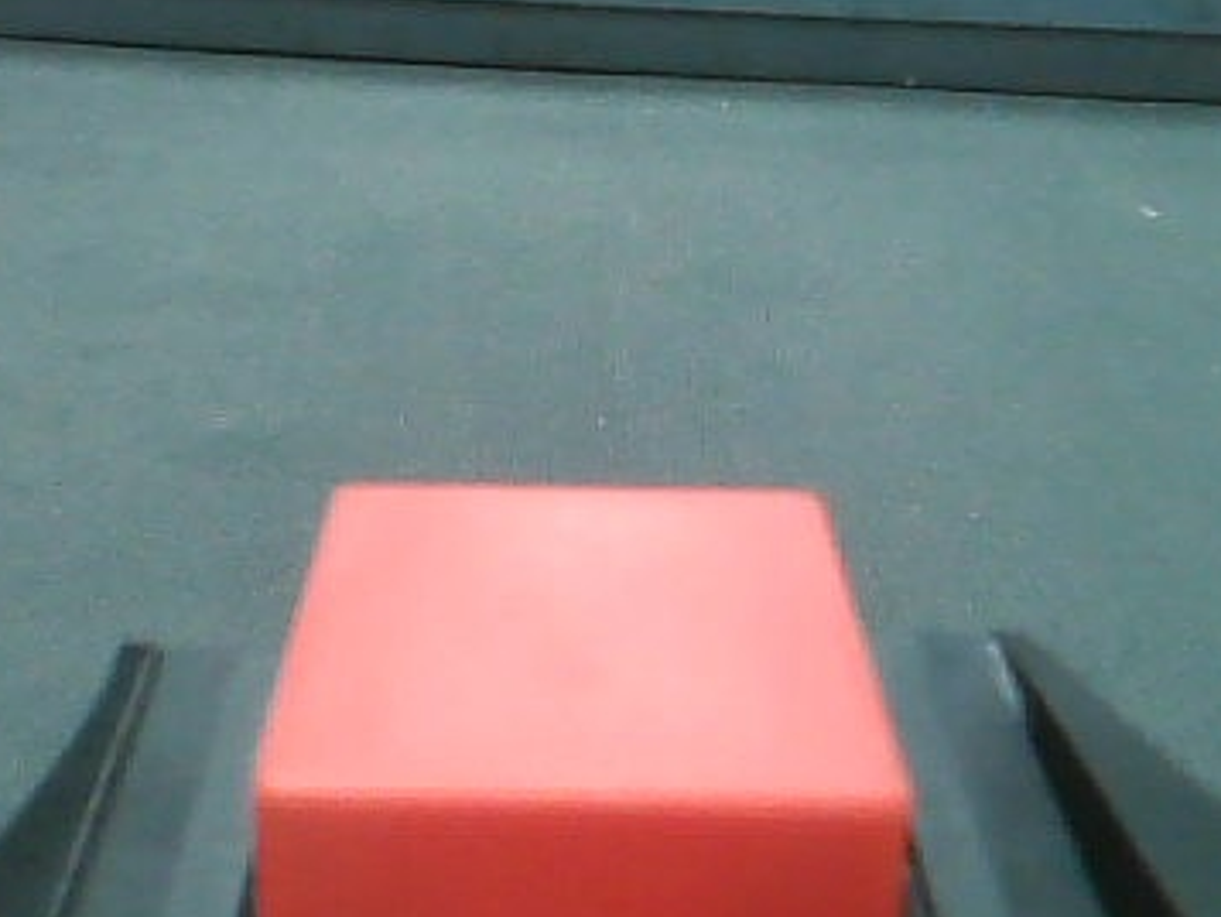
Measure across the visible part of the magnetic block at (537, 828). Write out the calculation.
Real size ≈ 3.3 cm
Opposite edges: (258, 828), (911, 828)
Apparent size = 911 - 258 = 653 px
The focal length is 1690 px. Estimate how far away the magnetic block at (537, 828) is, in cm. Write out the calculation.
Depth = focal length × real size / apparent size = 1690 × 3.3 / 653 = 8.5 cm
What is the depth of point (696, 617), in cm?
10.0
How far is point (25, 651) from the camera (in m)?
0.48
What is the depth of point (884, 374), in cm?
65.1
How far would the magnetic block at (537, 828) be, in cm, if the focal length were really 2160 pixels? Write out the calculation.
Depth = focal length × real size / apparent size = 2160 × 3.3 / 653 = 10.9 cm
